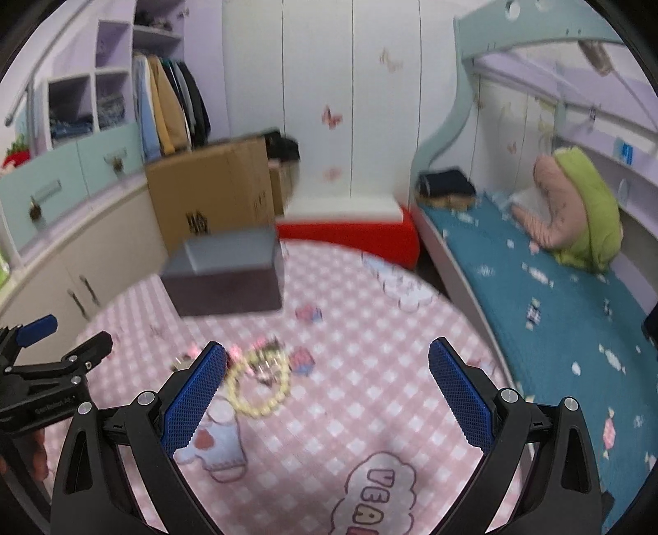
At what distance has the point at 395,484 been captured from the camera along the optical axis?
0.14 m

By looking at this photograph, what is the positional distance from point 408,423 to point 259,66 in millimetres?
1685

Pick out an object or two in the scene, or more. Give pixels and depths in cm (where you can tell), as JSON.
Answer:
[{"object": "red bench", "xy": [350, 233], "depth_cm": 132.4}, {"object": "teal mattress", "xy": [547, 296]}, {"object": "grey box", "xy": [230, 274], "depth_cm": 26.2}, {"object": "pearl bracelet", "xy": [257, 389]}]

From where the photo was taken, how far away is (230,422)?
0.19 m

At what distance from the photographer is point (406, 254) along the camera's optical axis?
4.548 ft

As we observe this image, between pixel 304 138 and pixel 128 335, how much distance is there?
1435mm

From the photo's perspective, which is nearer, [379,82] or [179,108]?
[179,108]

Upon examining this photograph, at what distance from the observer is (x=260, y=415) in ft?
0.64

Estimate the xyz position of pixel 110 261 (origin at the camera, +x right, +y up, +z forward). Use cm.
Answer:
(-77.2, 4.6, 67.4)

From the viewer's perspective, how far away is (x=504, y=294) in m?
0.71

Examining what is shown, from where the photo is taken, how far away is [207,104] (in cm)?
114.6

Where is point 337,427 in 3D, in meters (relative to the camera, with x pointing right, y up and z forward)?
(0.011, -0.128, 0.185)

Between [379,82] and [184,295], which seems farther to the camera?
[379,82]

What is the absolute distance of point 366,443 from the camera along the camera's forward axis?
172mm

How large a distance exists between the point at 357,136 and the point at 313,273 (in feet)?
4.27

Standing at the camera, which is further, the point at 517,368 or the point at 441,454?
the point at 517,368

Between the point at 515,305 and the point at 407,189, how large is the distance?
42.55 inches

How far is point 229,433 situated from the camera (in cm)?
17.8
